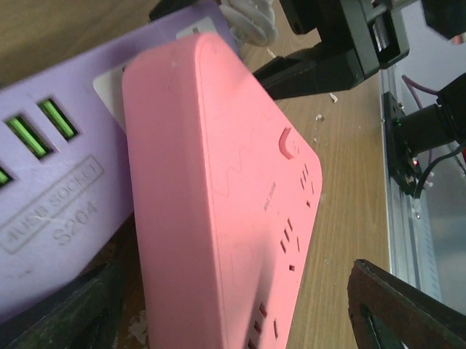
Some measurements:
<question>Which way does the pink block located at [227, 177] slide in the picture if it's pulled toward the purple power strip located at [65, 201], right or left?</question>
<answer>left</answer>
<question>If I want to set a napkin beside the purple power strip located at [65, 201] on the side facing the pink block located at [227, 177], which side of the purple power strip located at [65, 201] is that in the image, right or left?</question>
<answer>right</answer>
